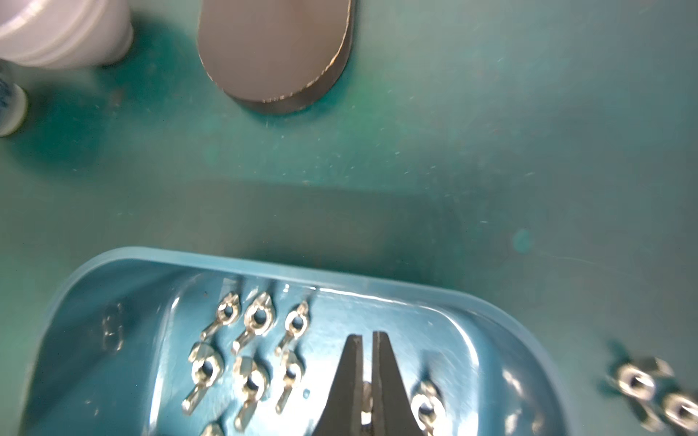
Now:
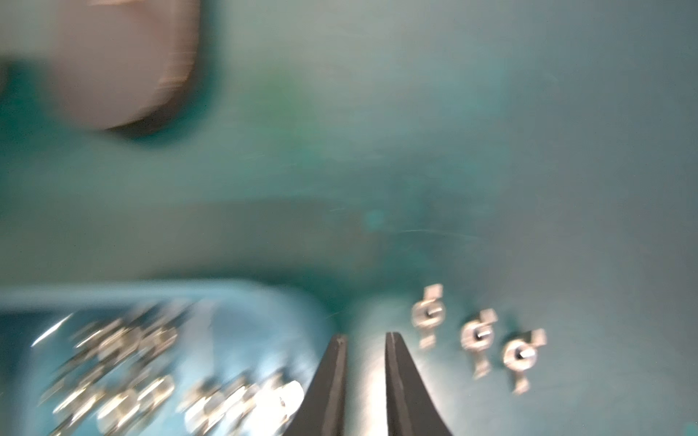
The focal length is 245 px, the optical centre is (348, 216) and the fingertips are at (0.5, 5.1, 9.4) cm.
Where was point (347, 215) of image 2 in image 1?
[493, 230]
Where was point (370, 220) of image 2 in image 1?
[520, 240]
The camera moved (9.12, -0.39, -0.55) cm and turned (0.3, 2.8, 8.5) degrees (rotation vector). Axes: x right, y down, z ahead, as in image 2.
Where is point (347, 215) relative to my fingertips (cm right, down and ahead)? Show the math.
Same point in image 1: (493, 230)
Lens distortion: small
With the camera's turn undone = (493, 230) rotated by (-0.3, -2.8, -8.5) degrees = (478, 211)
Shift in x = 478 - 347 = 131 px
Pixels from centre = 478 - 348 = 130 px
Depth = (focal length * move right - pixels from centre * move ahead) / shift = (245 * 9.12 - 130 * (-0.55)) / 131 = (2234.4 - (-71.5)) / 131 = 2305.9 / 131 = 17.6 cm
Right of the camera = (x - centre x) * depth / focal length = (347 - 348) * 17.6 / 245 = -0.1 cm
Down from the camera = (y - centre y) * depth / focal length = (215 - 216) * 17.6 / 245 = -0.1 cm
From the fingertips = (right, down, depth) - fingertips = (-0.1, -0.1, 17.6) - (0.5, 5.1, 9.4) = (-0.6, -5.2, 8.2) cm
Would the fingertips close on that exact spot? no
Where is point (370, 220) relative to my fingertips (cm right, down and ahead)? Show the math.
Same point in image 1: (520, 240)
Lens distortion: small
With the camera's turn undone = (520, 240) rotated by (-0.3, -2.8, -8.5) degrees = (504, 216)
Shift in x = 504 - 370 = 134 px
Pixels from centre = 504 - 348 = 156 px
Depth = (focal length * move right - pixels from centre * move ahead) / shift = (245 * 9.12 - 156 * (-0.55)) / 134 = (2234.4 - (-85.8)) / 134 = 2320.2 / 134 = 17.3 cm
Right of the camera = (x - centre x) * depth / focal length = (370 - 348) * 17.3 / 245 = 1.6 cm
Down from the camera = (y - centre y) * depth / focal length = (220 - 216) * 17.3 / 245 = 0.3 cm
From the fingertips = (right, down, depth) - fingertips = (1.6, 0.3, 17.3) - (0.5, 5.1, 9.4) = (1.1, -4.8, 7.9) cm
Would the fingertips close on that exact spot? no
